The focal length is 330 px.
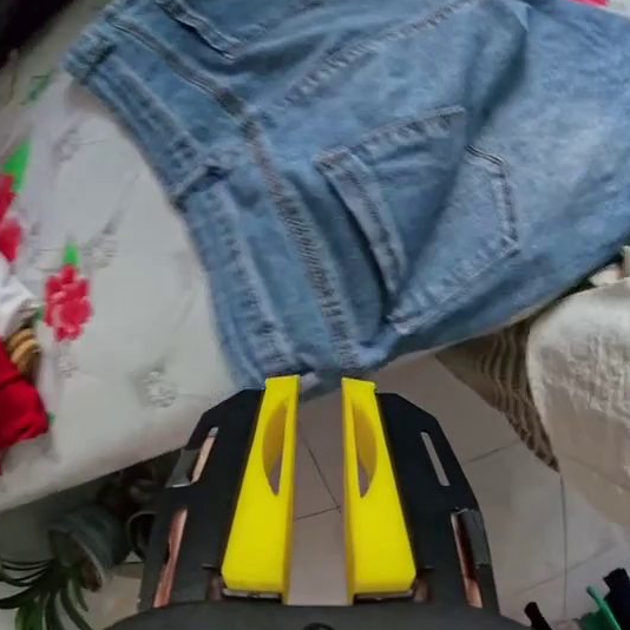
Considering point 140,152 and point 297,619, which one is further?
point 140,152

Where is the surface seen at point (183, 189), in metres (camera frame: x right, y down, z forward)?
(-0.113, -0.112, 0.272)

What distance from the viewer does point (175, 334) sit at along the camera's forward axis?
0.921ft

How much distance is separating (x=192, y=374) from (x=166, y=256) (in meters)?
0.108

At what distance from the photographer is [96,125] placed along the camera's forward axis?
0.975ft

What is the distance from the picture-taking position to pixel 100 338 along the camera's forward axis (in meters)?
0.294

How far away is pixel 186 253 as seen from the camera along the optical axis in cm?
28.1

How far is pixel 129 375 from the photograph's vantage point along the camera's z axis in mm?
289

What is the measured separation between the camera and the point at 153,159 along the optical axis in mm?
283

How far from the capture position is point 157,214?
0.287 meters

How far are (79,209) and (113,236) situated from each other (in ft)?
0.214

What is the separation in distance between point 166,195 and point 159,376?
166 millimetres

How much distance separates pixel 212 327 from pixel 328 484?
1.049 metres

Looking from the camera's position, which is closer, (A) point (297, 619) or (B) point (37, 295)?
(A) point (297, 619)

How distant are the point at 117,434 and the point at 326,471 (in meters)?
0.966

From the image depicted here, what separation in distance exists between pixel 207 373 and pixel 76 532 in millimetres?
970

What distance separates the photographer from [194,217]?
27.2 centimetres

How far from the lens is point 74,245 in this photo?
0.991 feet

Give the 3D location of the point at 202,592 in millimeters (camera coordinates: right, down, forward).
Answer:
(-23, 53, 48)

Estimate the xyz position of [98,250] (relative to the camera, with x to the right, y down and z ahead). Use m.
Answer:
(-0.216, -0.073, 0.297)
